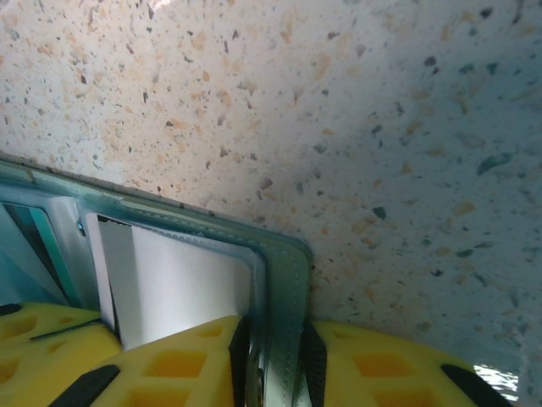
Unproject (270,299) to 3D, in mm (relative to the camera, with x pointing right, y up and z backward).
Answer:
(0, -25, -89)

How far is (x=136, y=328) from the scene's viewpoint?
0.113 metres

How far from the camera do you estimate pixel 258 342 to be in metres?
0.095

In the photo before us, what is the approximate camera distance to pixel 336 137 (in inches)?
2.58

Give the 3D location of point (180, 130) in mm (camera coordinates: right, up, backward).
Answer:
(-23, 19, -82)

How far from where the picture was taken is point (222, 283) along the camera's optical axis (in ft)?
0.300

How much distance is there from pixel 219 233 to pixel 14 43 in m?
0.082

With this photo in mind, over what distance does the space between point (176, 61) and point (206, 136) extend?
0.058ft

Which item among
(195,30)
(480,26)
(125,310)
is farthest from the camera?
(125,310)

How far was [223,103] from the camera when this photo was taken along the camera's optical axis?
0.242ft

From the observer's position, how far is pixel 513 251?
0.060 meters

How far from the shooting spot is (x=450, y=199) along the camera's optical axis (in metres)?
0.061

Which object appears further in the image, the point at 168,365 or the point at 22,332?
the point at 22,332

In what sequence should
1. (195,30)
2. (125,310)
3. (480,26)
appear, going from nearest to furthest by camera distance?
(480,26) < (195,30) < (125,310)

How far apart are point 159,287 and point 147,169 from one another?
3.6 centimetres

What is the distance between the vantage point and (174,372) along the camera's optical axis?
0.232 ft

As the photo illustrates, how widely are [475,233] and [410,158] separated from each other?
19mm

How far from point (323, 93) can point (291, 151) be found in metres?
0.014

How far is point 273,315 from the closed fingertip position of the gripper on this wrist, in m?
0.006

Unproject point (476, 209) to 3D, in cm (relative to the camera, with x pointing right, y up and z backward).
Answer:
(3.7, -0.1, -6.0)

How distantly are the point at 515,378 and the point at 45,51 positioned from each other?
0.141 meters

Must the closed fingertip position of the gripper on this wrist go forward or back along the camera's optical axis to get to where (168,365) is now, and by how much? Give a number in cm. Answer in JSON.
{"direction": "back", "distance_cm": 2.3}

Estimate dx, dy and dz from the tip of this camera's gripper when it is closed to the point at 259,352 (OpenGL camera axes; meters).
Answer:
(-0.005, -0.008, -0.004)

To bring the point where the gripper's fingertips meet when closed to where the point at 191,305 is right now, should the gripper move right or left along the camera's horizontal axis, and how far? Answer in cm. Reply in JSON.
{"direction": "left", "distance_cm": 2.5}

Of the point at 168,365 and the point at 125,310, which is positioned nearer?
the point at 168,365

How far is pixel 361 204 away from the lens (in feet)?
0.226
